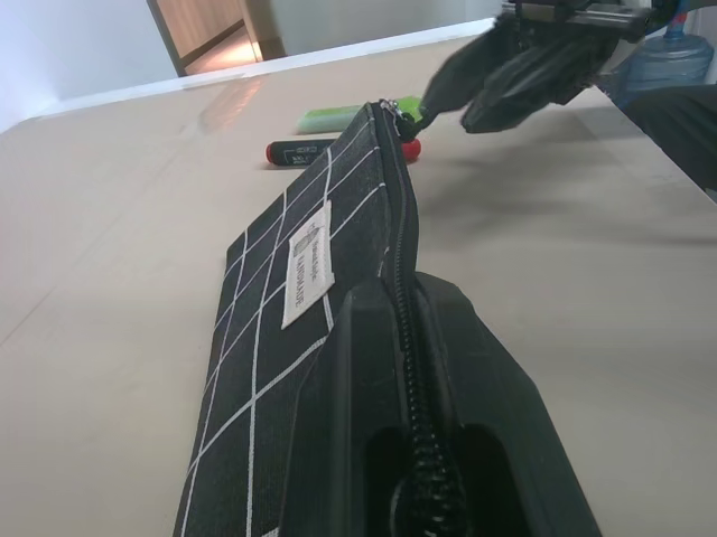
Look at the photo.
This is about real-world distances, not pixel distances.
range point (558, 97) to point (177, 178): 13.7 inches
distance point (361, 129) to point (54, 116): 34.7 inches
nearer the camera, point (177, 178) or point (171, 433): point (171, 433)
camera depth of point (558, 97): 8.5 inches
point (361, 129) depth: 7.4 inches
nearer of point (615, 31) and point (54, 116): point (615, 31)
